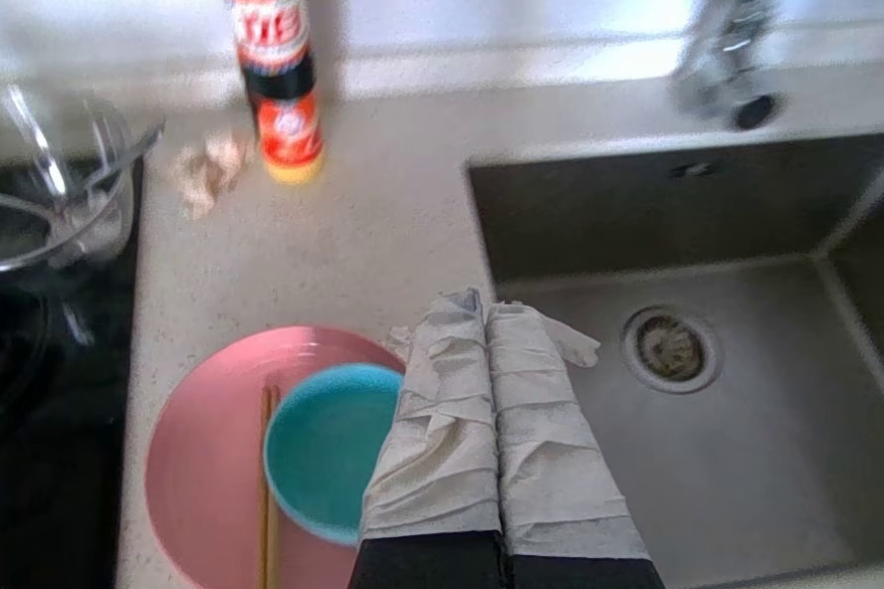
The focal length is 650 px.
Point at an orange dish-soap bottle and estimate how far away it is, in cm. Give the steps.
Pixel: (296, 124)
Opposite edges: (245, 84), (314, 69)
Apparent size = sqrt((314 - 245)^2 + (84 - 69)^2) = 71 px
Physical size: about 5.4 cm
Distance = focal length * physical size / apparent size = 650 * 5.4 / 71 = 49.4 cm
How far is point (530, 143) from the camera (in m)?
0.632
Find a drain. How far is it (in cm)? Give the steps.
Pixel: (667, 335)
Opposite edges: (622, 349), (718, 349)
Apparent size = 718 - 622 = 96 px
Physical size: about 11.6 cm
Distance = focal length * physical size / apparent size = 650 * 11.6 / 96 = 78.5 cm
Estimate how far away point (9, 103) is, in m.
0.586
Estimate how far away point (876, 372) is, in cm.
76.3
